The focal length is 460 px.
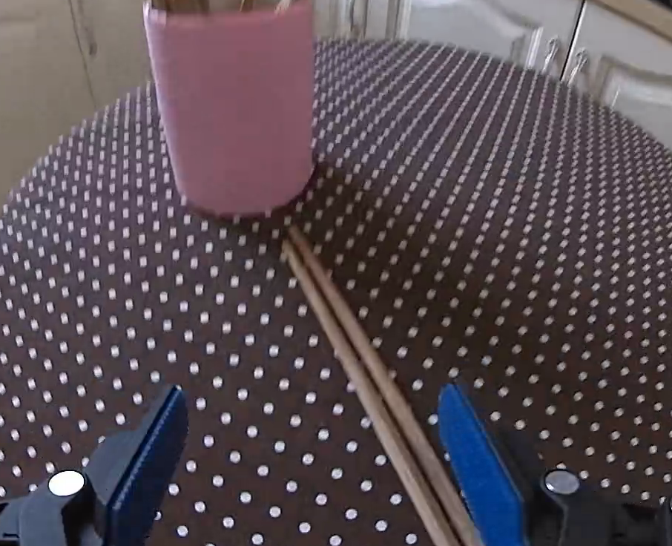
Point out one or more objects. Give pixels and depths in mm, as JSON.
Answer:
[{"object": "brown polka-dot cloth", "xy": [531, 239], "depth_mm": 241}, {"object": "pink cup", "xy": [238, 109], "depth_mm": 188}]

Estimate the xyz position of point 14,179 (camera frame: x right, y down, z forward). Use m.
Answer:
(-0.681, -0.201, 0.786)

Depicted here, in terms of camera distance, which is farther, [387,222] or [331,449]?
[387,222]

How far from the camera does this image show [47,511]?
60 millimetres

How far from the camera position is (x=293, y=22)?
0.550ft

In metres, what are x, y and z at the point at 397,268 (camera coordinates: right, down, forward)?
(0.030, -0.002, 0.221)

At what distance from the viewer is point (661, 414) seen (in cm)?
17.2

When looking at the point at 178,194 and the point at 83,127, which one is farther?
the point at 83,127

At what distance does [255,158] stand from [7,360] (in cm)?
15.5

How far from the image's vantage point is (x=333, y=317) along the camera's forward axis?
20.0 centimetres

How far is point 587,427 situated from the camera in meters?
0.170

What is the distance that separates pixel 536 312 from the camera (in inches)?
8.19

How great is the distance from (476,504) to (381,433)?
0.272 feet

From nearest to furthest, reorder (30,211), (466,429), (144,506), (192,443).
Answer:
(144,506)
(466,429)
(192,443)
(30,211)

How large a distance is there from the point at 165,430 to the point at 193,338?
0.096 metres

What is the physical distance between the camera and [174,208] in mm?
240

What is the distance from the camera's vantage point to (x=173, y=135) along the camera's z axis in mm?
212

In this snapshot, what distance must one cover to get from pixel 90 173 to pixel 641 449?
34.1cm
